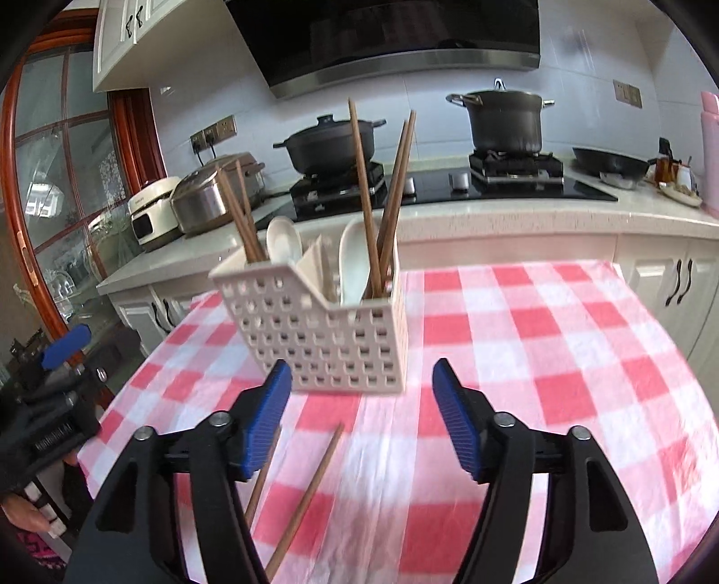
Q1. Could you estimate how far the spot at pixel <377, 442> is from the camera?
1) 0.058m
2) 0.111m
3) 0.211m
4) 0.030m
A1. 3

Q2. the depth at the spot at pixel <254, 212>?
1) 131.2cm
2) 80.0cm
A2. 2

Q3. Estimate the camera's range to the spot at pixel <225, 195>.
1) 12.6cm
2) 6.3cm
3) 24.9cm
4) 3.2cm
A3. 3

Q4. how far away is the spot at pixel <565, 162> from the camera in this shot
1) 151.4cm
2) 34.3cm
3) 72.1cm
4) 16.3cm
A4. 3

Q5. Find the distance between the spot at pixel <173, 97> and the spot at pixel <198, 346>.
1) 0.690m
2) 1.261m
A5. 2

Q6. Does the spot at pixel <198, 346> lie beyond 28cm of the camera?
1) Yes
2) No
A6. 1

